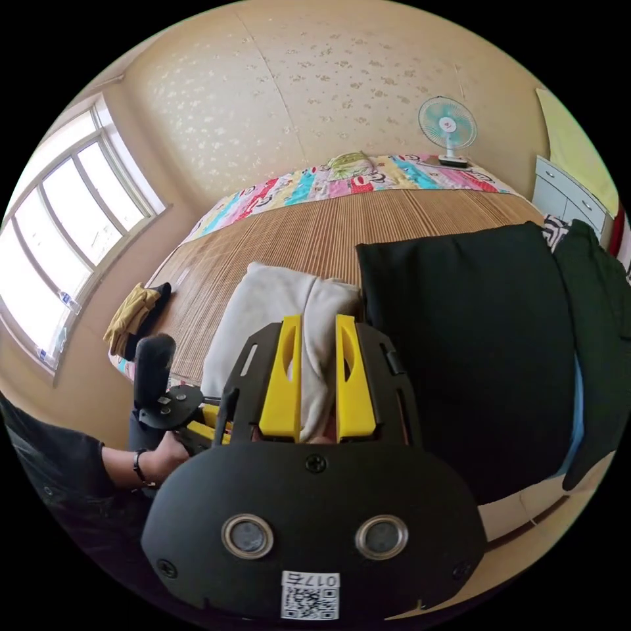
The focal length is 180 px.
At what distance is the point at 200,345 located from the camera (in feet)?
1.294

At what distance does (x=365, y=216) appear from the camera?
50.9 cm

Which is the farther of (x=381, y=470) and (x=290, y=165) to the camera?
(x=290, y=165)

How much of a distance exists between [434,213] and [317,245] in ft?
1.290

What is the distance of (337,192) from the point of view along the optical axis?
2.284 ft

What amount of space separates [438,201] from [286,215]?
22.80 inches

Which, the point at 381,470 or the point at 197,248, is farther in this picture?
the point at 197,248

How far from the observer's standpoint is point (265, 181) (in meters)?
1.179

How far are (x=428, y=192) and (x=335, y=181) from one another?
1.624ft

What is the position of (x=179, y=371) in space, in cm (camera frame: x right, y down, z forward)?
(-32.8, 11.8, 36.9)

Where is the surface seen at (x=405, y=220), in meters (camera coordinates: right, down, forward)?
(0.266, -0.297, 0.450)

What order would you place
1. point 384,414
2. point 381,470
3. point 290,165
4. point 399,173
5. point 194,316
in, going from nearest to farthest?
1. point 381,470
2. point 384,414
3. point 194,316
4. point 399,173
5. point 290,165

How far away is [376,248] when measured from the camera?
9.16 inches

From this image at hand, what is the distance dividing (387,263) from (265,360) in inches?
7.76

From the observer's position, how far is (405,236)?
400 mm

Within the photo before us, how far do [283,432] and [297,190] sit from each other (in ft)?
3.559

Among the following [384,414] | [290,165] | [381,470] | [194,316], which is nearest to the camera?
[381,470]

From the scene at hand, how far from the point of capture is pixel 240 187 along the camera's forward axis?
1.241m

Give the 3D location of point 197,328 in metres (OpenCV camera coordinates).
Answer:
(-0.310, 0.017, 0.432)

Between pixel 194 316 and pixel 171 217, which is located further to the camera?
pixel 171 217

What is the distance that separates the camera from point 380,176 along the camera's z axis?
704 mm

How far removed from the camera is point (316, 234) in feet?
1.695

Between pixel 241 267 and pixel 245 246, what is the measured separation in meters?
0.126
